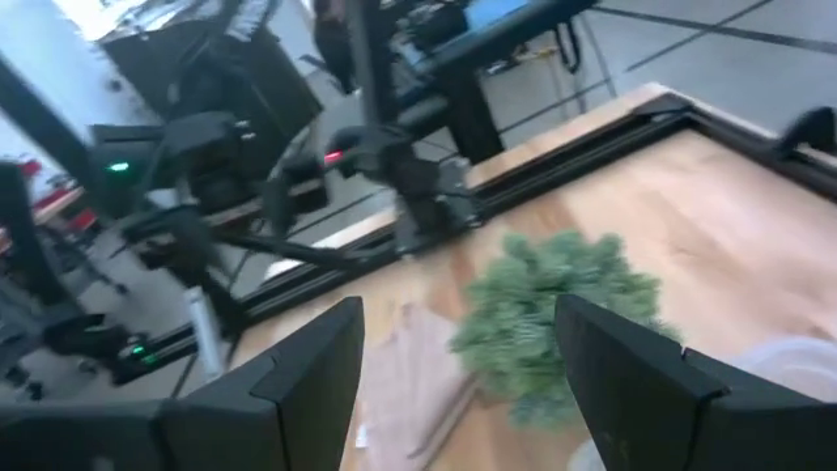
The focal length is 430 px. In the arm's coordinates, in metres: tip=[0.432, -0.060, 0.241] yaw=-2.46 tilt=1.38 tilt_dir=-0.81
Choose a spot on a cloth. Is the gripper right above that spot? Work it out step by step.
Cloth: pixel (416, 385)
Going straight down, the gripper lands: below the image
Error right in the image: about -0.120 m
Error up in the image: about 0.186 m
Image right, in the arm's axes = (cos(yaw), sin(yaw)) = (cos(-2.46), sin(-2.46)) = (-0.777, -0.630)
Image up, in the arm's axes = (-sin(yaw), cos(yaw)) = (0.630, -0.777)
Move = error right * image right + error up * image up = -0.120 * (-0.777, -0.630) + 0.186 * (0.630, -0.777) = (0.210, -0.069) m
Goal = tip + move = (0.432, -0.060) + (0.210, -0.069) = (0.642, -0.129) m
Distance to move = sqrt(0.210^2 + (-0.069)^2) = 0.221 m
Lined up (within 0.02 m)? 0.221 >= 0.02, so no
